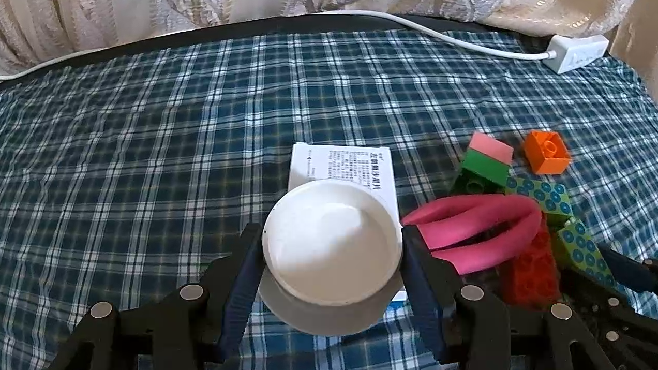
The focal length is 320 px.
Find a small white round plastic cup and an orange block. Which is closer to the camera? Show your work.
Small white round plastic cup: at (330, 241), depth ≈ 11.1 cm
Orange block: at (549, 157), depth ≈ 20.3 cm
Depths: 11.1 < 20.3
Closer to the camera: small white round plastic cup
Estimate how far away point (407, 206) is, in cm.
19.9
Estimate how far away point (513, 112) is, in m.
0.271
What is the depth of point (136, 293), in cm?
14.9
